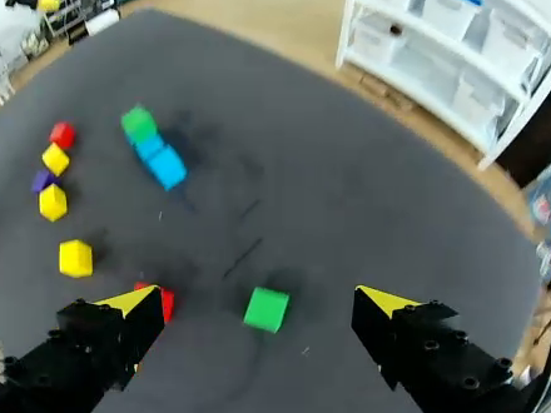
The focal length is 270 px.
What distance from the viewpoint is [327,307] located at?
240mm

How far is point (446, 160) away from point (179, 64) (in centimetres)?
47.5

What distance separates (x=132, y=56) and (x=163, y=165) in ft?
1.195

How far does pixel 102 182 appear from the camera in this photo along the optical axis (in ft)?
0.985

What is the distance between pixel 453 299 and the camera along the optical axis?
0.238 meters

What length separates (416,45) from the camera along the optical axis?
1.370 metres

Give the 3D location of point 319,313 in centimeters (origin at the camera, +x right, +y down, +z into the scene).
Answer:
(4.3, 10.3, 23.8)

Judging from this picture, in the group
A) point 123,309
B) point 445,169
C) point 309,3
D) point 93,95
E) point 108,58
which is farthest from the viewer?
point 309,3

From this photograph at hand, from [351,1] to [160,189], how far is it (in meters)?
1.465

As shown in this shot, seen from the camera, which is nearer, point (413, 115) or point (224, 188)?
point (224, 188)

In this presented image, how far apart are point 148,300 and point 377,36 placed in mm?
1558

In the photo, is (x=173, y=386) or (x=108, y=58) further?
(x=108, y=58)

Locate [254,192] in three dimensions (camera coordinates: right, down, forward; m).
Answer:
(-0.023, -0.016, 0.296)

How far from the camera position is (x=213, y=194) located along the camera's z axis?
0.293 metres

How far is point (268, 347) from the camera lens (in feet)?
0.731

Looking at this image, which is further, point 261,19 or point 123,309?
point 261,19

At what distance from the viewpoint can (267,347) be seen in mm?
223

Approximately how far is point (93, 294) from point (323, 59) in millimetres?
1794

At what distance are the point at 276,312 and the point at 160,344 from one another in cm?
12.3

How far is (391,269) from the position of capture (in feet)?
0.839

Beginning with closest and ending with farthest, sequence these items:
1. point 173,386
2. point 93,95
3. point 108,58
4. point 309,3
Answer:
1. point 173,386
2. point 93,95
3. point 108,58
4. point 309,3

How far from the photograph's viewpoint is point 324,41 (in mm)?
1670

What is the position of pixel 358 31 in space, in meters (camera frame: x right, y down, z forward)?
(0.489, -0.999, 1.227)
